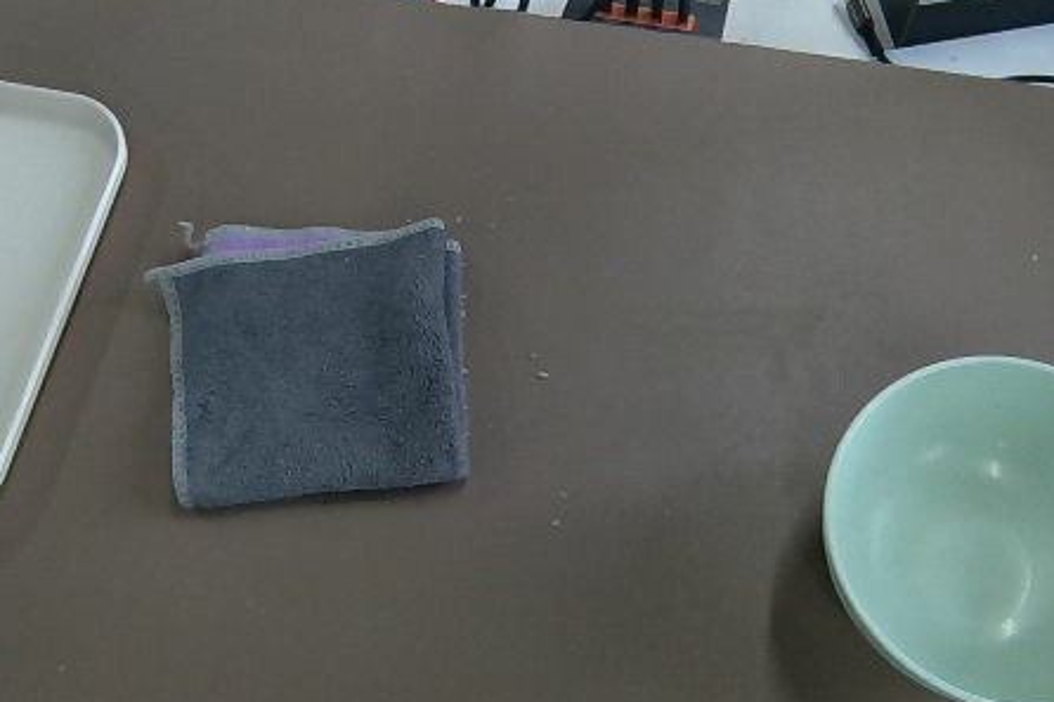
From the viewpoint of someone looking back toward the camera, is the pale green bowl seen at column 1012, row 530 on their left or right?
Left

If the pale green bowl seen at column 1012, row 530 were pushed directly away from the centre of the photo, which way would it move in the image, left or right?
Right

